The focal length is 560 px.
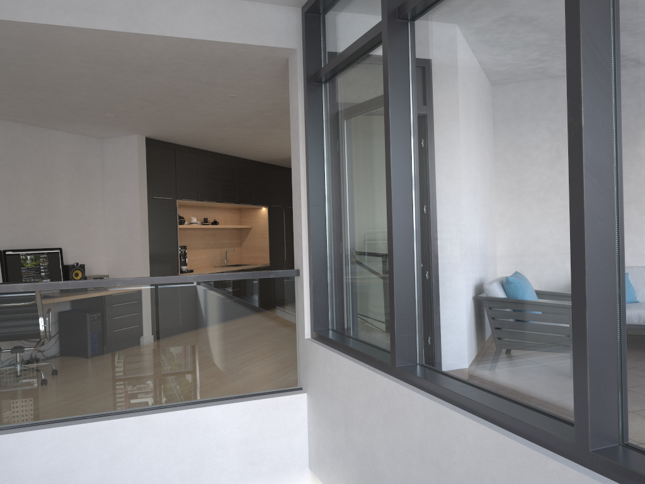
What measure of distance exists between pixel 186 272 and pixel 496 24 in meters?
6.52

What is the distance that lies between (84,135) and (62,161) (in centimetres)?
51

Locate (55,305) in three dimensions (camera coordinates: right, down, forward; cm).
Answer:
(-171, 41, 356)

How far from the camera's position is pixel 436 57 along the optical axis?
8.76 ft

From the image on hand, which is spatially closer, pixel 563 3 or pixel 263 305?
pixel 563 3

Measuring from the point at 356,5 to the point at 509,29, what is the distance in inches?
60.3

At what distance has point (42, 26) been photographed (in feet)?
11.4

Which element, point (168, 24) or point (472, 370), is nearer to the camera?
point (472, 370)

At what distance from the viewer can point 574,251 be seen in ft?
5.79

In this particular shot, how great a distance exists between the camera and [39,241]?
6.49 m

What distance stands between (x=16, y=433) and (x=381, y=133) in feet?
9.32

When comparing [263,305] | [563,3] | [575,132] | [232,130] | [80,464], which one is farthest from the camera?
[232,130]

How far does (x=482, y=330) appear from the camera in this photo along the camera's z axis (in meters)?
2.41

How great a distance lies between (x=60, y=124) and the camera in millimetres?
6412

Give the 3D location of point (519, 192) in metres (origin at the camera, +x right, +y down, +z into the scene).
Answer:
(0.77, -0.19, 2.17)

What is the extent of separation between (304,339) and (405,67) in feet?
6.84

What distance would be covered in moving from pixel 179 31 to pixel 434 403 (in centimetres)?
287

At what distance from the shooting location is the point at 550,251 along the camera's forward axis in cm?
203

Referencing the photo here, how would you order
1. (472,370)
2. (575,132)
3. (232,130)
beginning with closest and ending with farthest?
(575,132) → (472,370) → (232,130)

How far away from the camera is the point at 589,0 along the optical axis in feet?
5.67

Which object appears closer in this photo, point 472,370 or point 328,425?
point 472,370

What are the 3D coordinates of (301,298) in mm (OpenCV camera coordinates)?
(-156, 416, 4121)

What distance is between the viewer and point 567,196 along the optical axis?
1948 mm
